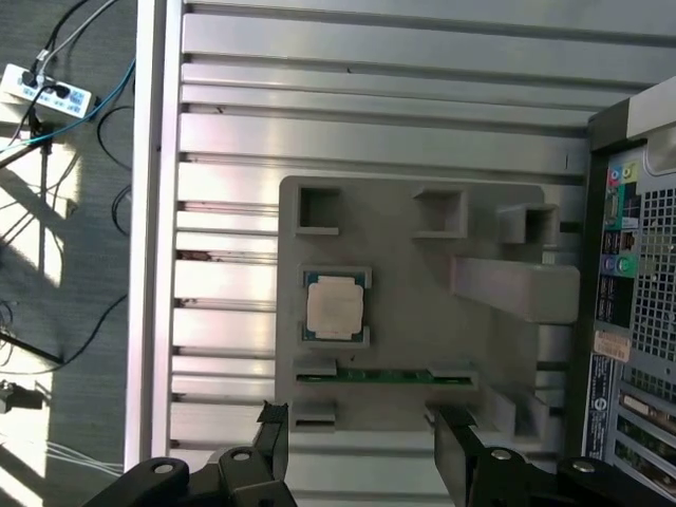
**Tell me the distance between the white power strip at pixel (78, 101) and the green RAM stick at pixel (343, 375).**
About 45.9 inches

